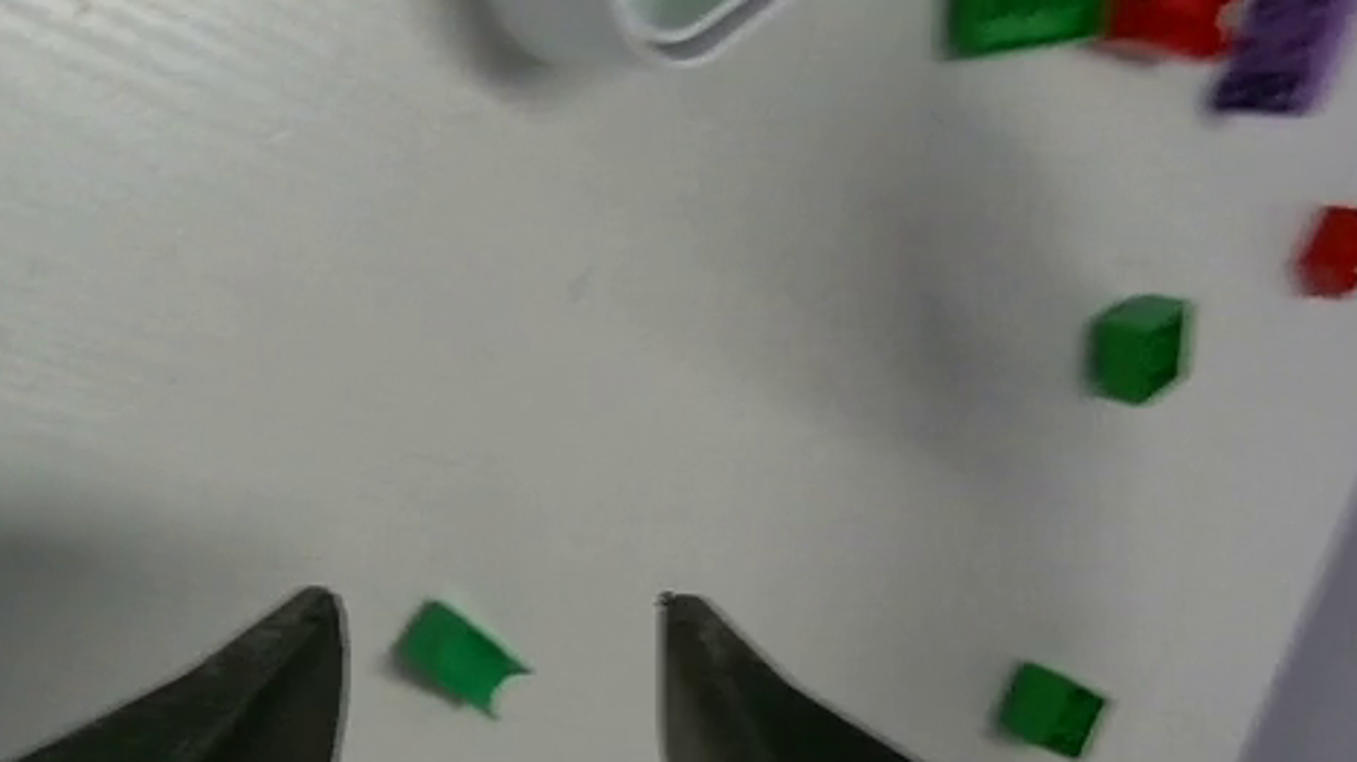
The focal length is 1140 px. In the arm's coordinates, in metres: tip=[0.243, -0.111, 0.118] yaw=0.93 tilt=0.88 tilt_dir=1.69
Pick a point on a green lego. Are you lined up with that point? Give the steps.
Green lego: at (1135, 340)
Going straight down, the gripper lands at: (175, 449)
Offset right in the picture ≈ 0.348 m
Offset up in the picture ≈ -0.019 m (as if seen from straight overhead; perspective puts the point's pixel above the landing spot)
Picture right, in the arm's axes = (cos(yaw), sin(yaw)) = (cos(0.93), sin(0.93)) = (0.598, 0.802)
Picture up, in the arm's axes = (-sin(yaw), cos(yaw)) = (-0.802, 0.598)
Move = offset right × picture right + offset up × picture up = 0.348 × (0.598, 0.802) + (-0.019) × (-0.802, 0.598) = (0.223, 0.268) m
New position = tip + move = (0.243, -0.111) + (0.223, 0.268) = (0.466, 0.157) m
Distance to move = √(0.223² + 0.268²) = 0.349 m
Lined up (within 0.02 m)? 0.349 ≥ 0.02, so no
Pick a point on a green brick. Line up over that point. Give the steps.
Green brick: at (1053, 711)
Going straight down, the gripper lands at: (175, 449)
Offset right in the picture ≈ 0.345 m
Offset up in the picture ≈ -0.173 m
Picture right, in the arm's axes = (cos(yaw), sin(yaw)) = (cos(0.93), sin(0.93)) = (0.598, 0.802)
Picture up, in the arm's axes = (-sin(yaw), cos(yaw)) = (-0.802, 0.598)
Move = offset right × picture right + offset up × picture up = 0.345 × (0.598, 0.802) + (-0.173) × (-0.802, 0.598) = (0.345, 0.173) m
New position = tip + move = (0.243, -0.111) + (0.345, 0.173) = (0.588, 0.062) m
Distance to move = √(0.345² + 0.173²) = 0.386 m
Lined up before moving (within 0.02 m)? 0.386 ≥ 0.02, so no
